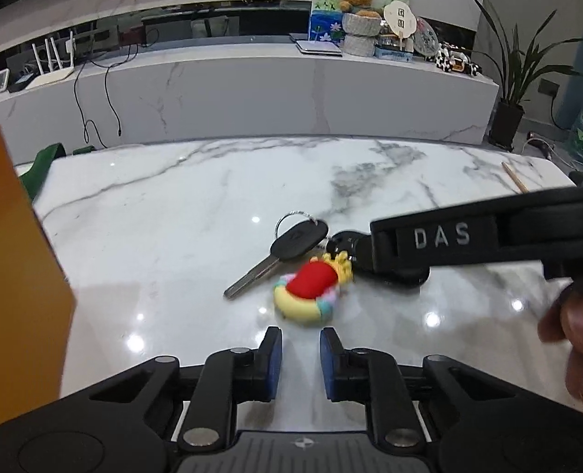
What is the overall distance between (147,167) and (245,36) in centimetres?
121.1

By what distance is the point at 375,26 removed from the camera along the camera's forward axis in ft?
3.507

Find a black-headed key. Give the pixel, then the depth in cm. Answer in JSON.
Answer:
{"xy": [283, 251], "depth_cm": 19.9}

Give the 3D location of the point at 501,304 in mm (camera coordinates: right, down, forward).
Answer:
(137, 43, 192)

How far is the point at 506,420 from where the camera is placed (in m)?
0.053

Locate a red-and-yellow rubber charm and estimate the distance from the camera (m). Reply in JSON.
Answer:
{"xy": [309, 291], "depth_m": 0.168}

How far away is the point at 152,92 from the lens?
1052 millimetres

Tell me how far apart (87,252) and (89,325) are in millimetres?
63

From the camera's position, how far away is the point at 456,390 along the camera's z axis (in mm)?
72

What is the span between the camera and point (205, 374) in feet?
0.292

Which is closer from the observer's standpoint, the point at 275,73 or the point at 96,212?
the point at 96,212

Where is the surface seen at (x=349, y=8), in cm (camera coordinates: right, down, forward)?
(20.3, -84.7, 105.9)

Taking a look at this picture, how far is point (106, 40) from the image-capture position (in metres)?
1.069

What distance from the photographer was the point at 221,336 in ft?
0.560

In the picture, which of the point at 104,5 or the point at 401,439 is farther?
the point at 104,5

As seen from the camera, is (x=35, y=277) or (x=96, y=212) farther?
(x=96, y=212)

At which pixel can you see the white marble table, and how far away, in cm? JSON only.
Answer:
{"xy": [191, 224], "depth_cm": 23.5}

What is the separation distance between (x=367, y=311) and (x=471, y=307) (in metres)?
0.069

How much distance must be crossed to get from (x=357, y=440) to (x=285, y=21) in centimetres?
147.4

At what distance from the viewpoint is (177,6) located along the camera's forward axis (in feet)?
3.554
